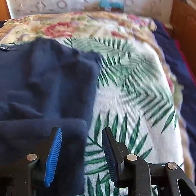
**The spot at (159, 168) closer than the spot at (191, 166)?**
Yes.

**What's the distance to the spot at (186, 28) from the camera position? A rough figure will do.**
1252 mm.

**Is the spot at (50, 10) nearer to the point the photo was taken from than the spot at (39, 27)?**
No.

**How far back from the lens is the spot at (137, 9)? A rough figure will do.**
1569 mm.

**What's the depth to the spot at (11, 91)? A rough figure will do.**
164 mm.

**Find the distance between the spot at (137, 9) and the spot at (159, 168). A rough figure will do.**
2003 mm.

